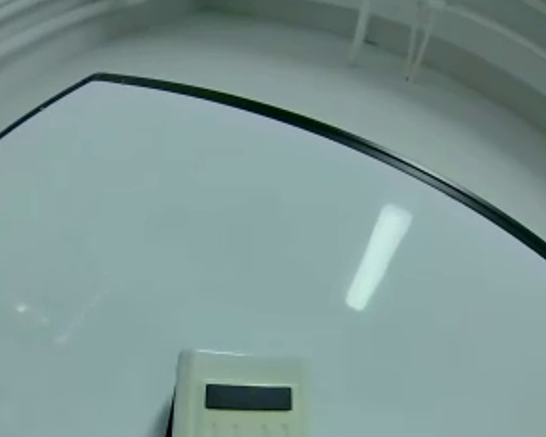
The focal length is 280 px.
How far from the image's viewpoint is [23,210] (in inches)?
8.09

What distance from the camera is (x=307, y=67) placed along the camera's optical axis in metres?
1.322

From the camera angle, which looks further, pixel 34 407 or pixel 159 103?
pixel 159 103

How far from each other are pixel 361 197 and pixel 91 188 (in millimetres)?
213

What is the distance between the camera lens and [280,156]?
24.2 centimetres

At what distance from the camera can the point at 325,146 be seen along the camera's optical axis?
0.255 m

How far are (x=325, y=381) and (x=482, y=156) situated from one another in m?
1.263

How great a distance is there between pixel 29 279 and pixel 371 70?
5.200 feet

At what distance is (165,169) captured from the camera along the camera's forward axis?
0.758 feet

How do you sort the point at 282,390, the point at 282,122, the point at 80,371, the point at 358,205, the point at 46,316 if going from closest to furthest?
the point at 282,390, the point at 80,371, the point at 46,316, the point at 358,205, the point at 282,122

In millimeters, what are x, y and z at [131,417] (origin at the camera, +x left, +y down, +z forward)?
(68, 90, 102)

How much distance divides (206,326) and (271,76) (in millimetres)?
1254

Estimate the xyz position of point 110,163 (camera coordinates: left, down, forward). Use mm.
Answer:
(142, -55, 242)

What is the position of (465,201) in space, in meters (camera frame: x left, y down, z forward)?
(-0.154, -0.021, 0.217)

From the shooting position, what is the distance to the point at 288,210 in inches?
7.80

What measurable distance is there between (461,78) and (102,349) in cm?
209.2

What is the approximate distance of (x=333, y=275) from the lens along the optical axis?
6.41 inches

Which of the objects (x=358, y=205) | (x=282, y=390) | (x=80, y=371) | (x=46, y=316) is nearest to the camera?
(x=282, y=390)

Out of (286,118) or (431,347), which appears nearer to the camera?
(431,347)

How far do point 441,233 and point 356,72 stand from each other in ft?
4.504

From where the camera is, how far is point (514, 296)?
0.520ft

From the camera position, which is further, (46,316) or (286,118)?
(286,118)

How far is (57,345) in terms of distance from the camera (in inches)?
4.94
